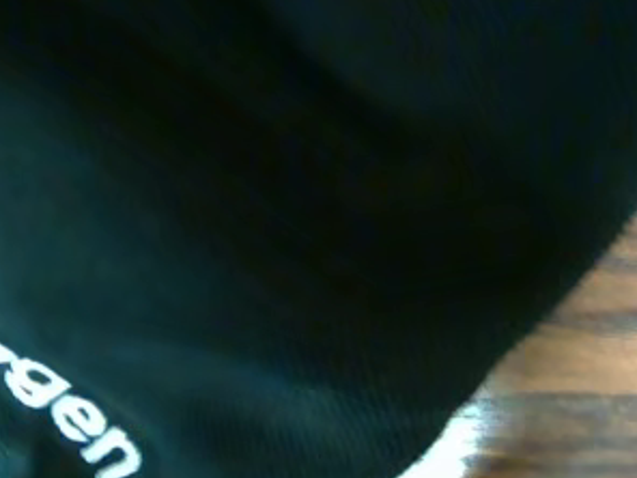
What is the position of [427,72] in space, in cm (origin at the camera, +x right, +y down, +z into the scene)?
(1.0, -1.5, 6.5)

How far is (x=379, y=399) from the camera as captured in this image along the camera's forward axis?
0.245 ft

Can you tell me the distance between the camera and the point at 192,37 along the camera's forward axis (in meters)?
0.063

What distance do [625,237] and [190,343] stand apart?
1.83 inches

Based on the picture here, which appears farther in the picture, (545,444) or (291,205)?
(545,444)

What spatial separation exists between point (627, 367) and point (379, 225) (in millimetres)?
35

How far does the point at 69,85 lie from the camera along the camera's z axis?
6.0 cm

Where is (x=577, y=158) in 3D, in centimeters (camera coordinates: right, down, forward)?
(2.4, -0.7, 6.9)

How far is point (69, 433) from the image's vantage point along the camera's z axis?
8.3 cm

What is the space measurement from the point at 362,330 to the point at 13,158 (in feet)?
0.124

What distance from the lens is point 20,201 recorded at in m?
0.065

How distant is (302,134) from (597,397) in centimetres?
4.8

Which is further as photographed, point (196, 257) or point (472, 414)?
point (472, 414)

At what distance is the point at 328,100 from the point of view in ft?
0.218

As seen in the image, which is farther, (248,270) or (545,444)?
(545,444)

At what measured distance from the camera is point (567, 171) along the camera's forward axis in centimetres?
6.9

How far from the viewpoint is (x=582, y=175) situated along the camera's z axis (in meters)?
0.069

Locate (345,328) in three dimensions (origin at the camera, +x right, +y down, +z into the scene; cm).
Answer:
(0.3, 0.9, 7.2)

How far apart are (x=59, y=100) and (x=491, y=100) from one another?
3.9cm

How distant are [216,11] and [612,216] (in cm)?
4.3

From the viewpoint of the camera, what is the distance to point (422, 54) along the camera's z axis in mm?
65
